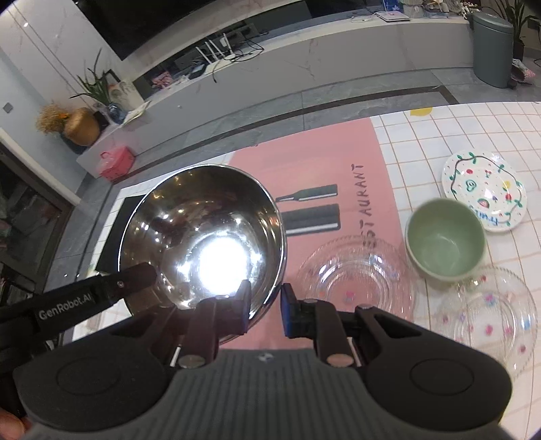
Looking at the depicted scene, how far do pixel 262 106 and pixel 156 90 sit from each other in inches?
34.18

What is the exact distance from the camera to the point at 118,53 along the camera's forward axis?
115.3cm

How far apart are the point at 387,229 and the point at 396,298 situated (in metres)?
0.09

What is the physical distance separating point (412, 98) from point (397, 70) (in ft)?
0.94

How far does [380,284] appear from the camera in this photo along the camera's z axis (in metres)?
0.28

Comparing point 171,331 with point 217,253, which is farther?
point 217,253

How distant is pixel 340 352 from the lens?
6.0 cm

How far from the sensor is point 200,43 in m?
1.23

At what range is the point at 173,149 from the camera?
5.093ft

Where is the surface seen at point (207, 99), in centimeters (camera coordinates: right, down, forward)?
(-36.0, -77.7, 136.8)

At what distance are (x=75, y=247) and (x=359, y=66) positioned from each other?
2.31m

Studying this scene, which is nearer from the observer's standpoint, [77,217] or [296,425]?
[296,425]

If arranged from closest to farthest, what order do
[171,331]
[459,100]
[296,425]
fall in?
[296,425] < [171,331] < [459,100]

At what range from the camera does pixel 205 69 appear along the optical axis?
1.28 m

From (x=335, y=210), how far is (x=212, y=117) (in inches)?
54.91

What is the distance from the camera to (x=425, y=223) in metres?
0.25

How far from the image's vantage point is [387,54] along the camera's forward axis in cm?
100.4

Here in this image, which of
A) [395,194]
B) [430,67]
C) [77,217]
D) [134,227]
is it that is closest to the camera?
[134,227]

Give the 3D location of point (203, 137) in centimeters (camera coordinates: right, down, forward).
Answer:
(-39.3, -55.5, 145.9)

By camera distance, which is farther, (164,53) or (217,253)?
(164,53)

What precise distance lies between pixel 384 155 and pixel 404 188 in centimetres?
7.4

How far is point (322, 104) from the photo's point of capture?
1.16 meters

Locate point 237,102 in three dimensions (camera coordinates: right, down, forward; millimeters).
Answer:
(-178, -754, 1385)
